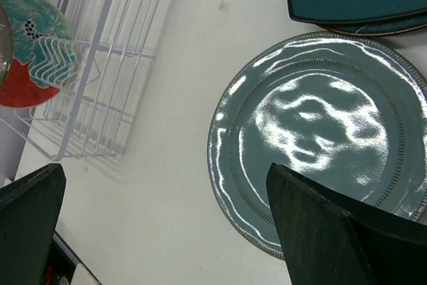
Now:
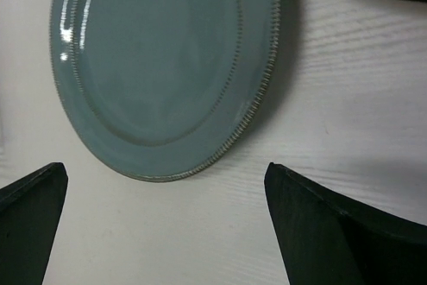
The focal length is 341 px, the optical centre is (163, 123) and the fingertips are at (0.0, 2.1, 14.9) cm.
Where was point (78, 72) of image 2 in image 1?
[230, 141]
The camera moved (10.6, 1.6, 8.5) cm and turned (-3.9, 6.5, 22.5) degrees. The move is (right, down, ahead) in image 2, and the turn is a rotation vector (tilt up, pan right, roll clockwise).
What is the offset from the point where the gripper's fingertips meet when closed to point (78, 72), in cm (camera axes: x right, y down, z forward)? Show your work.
Same point in image 1: (230, 141)
Lens distortion: small
Without the rotation = (230, 141) rotated by (3.9, -6.5, -22.5) degrees = (189, 99)
Shift in x = 189 − 78 = 111 px
Pixels from centre = 189 − 163 = 26 px
Depth = (focal length × move right − pixels from centre × move ahead) / shift = (341 × 10.6 − 26 × 8.5) / 111 = (3614.6 − 221) / 111 = 3393.6 / 111 = 30.6 cm
Right of the camera = (x − centre x) × depth / focal length = (78 − 163) × 30.6 / 341 = -7.6 cm
Down from the camera = (y − centre y) × depth / focal length = (72 − 123) × 30.6 / 341 = -4.6 cm
Offset = (right, down, depth) − fingertips = (-7.6, -4.6, 30.6) − (0.0, 2.1, 14.9) = (-7.6, -6.7, 15.7) cm
Would closing now pinch that exact spot? no
